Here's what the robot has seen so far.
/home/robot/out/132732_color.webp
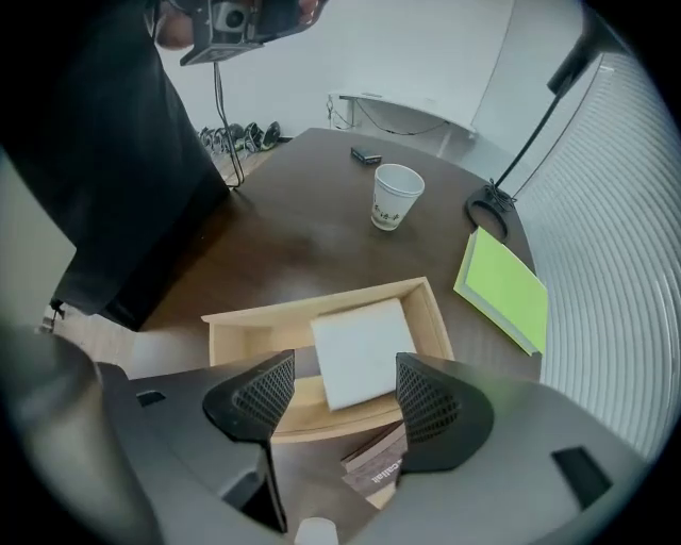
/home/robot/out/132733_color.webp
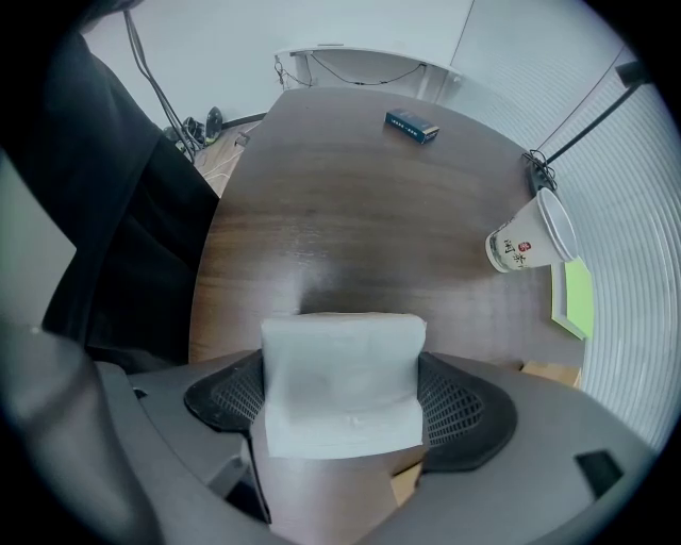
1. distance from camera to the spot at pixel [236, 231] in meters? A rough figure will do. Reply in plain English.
Roughly 0.15 m.
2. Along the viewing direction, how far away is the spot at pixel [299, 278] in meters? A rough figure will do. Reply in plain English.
0.14 m.
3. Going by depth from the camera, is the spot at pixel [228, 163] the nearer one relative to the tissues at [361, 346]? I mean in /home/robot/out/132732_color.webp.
no
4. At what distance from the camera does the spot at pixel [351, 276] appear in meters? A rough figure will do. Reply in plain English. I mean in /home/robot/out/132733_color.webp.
0.14 m or so.
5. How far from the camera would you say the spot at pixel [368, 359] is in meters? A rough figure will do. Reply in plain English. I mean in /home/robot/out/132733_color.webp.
Roughly 0.07 m from the viewpoint.
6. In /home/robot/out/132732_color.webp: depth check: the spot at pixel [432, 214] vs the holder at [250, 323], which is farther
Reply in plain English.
Probably the spot at pixel [432, 214].
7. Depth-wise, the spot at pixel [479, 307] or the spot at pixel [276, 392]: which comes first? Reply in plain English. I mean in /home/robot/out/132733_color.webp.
It's the spot at pixel [276, 392].
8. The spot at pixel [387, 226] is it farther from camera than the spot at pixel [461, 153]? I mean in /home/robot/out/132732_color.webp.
no
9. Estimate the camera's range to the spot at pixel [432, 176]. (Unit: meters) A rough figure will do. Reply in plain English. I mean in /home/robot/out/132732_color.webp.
Estimated at 0.36 m.
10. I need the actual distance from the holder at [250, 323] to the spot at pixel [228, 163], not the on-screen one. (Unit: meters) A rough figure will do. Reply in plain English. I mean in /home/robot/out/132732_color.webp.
It's about 2.35 m.
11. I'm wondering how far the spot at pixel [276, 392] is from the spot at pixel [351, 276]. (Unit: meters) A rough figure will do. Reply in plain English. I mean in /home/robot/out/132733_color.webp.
Just about 0.10 m.
